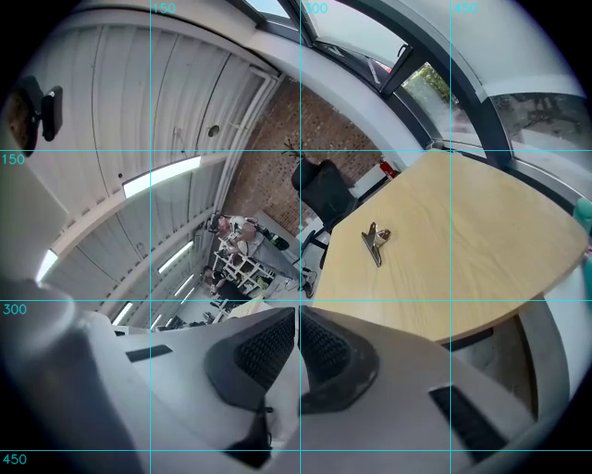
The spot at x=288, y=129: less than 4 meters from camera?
Yes.
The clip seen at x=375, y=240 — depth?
About 0.36 meters.
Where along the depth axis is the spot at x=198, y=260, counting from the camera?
About 5.14 meters.
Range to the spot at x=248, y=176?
About 3.07 meters.
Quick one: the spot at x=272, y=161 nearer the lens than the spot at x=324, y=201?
No.
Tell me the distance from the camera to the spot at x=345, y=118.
About 1.87 meters.
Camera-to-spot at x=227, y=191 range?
About 3.39 meters.
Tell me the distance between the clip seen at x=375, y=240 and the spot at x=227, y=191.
About 3.87 meters.
